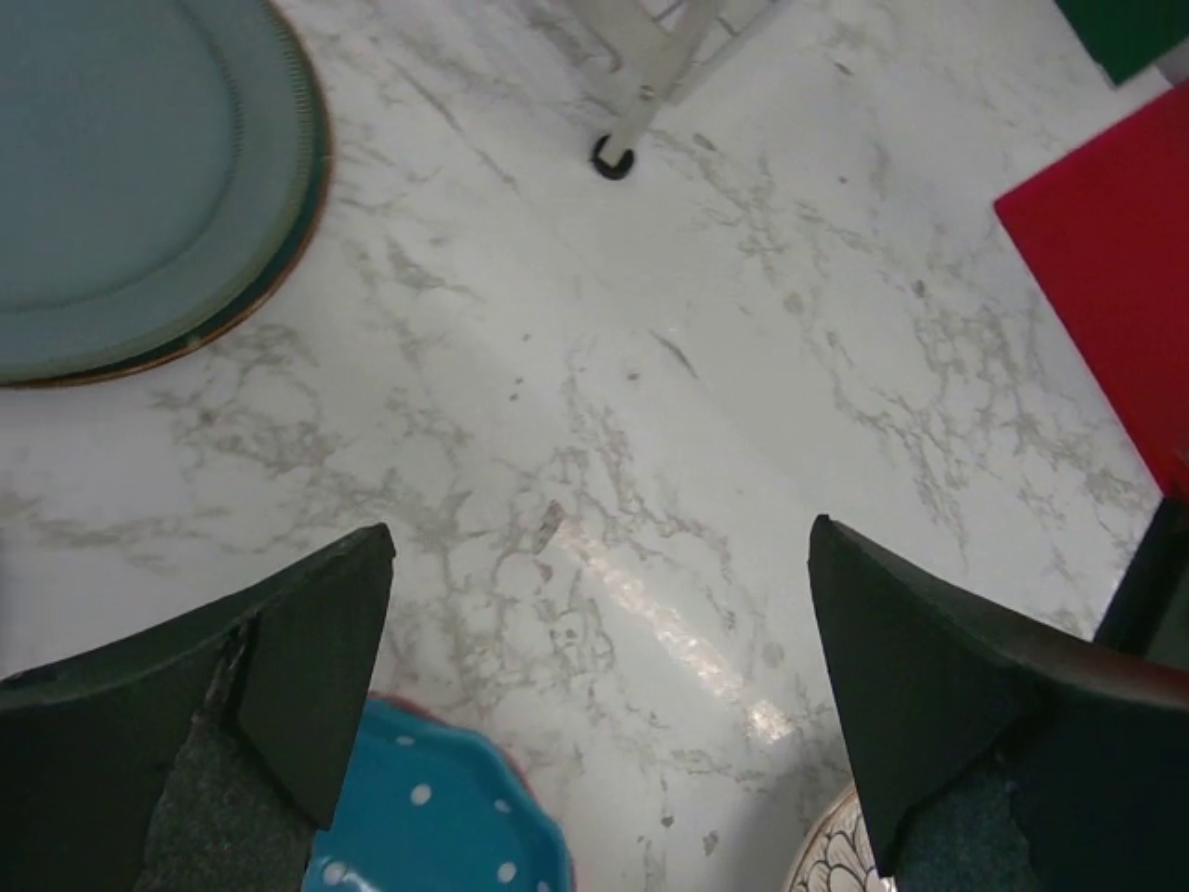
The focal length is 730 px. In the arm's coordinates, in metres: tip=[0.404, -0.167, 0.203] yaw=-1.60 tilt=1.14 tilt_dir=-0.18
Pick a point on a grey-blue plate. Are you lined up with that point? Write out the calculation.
Grey-blue plate: pixel (158, 119)
Where the gripper would land, going straight down: (474, 585)
Offset right in the image ~ -0.141 m
Offset up in the image ~ 0.185 m
Image right, in the arm's axes = (cos(yaw), sin(yaw)) = (cos(-1.60), sin(-1.60)) = (-0.029, -1.000)
Image up, in the arm's axes = (-sin(yaw), cos(yaw)) = (1.000, -0.029)
Move = offset right * image right + offset up * image up = -0.141 * (-0.029, -1.000) + 0.185 * (1.000, -0.029) = (0.189, 0.136) m
Goal = tip + move = (0.404, -0.167) + (0.189, 0.136) = (0.593, -0.031) m
Length of the move = sqrt(0.189**2 + 0.136**2) = 0.233 m
Lined up (within 0.02 m)? 0.233 >= 0.02, so no
